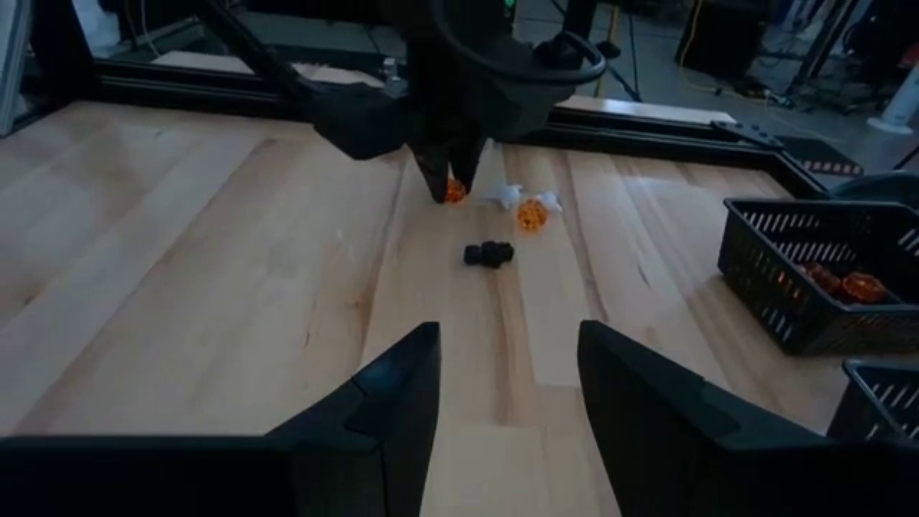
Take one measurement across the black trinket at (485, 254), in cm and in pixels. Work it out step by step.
True span ~ 3.5 cm
Endpoints: (464, 254), (513, 254)
Apparent span = 513 - 464 = 49 px
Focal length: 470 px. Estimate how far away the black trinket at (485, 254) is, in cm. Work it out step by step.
Distance = focal length * true span / apparent span = 470 * 3.5 / 49 = 33.6 cm
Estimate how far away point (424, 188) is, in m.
0.40
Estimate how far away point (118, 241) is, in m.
0.30
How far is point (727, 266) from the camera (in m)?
0.33
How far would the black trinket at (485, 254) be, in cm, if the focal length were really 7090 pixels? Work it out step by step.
Distance = focal length * true span / apparent span = 7090 * 3.5 / 49 = 506.4 cm
